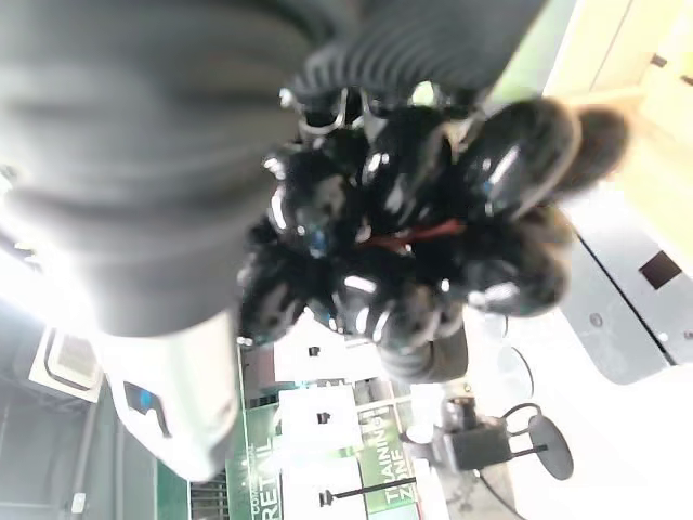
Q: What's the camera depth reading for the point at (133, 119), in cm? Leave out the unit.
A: 4.3
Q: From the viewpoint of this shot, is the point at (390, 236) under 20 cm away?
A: yes
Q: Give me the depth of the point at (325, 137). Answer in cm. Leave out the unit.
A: 8.6
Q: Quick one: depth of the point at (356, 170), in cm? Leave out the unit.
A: 8.3
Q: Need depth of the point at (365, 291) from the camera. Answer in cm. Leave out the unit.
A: 7.9
